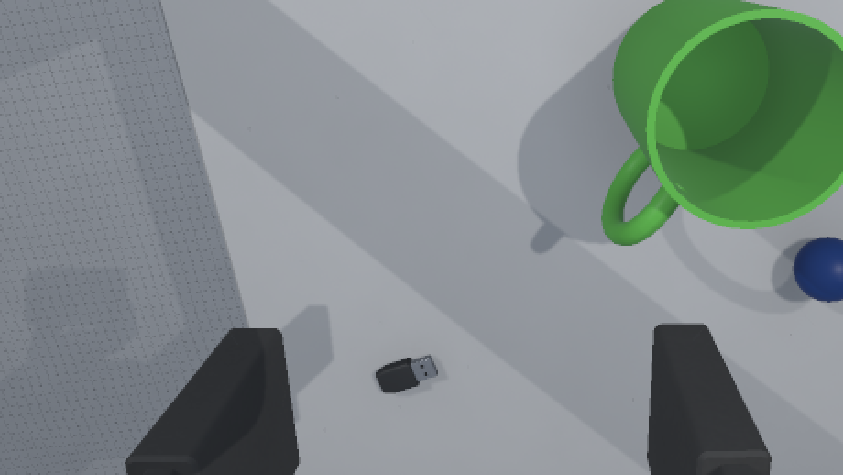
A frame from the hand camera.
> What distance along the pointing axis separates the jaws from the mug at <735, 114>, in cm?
25.1 centimeters
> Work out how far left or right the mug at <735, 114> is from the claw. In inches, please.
4.4 inches to the right
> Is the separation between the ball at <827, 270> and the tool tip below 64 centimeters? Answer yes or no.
yes
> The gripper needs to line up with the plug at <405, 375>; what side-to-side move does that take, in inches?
2.3 inches to the left
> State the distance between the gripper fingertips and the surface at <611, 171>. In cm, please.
26.4 centimeters
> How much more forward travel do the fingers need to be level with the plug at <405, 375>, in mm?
248 millimeters
